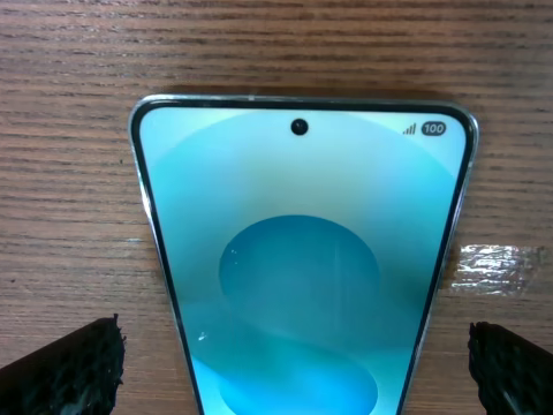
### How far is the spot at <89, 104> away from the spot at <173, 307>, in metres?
The 3D distance between the spot at <89, 104> and the spot at <173, 307> comes to 0.057m.

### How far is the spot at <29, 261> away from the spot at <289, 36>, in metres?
The 3D distance between the spot at <29, 261> and the spot at <289, 36> comes to 0.097m.

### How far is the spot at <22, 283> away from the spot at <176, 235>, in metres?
The 3D distance between the spot at <22, 283> and the spot at <176, 235> comes to 0.060m.

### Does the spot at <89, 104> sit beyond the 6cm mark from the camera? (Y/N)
Y

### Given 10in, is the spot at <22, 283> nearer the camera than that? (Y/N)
Y

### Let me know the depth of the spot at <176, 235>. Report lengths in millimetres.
Looking through the camera, the spot at <176, 235> is about 93mm away.

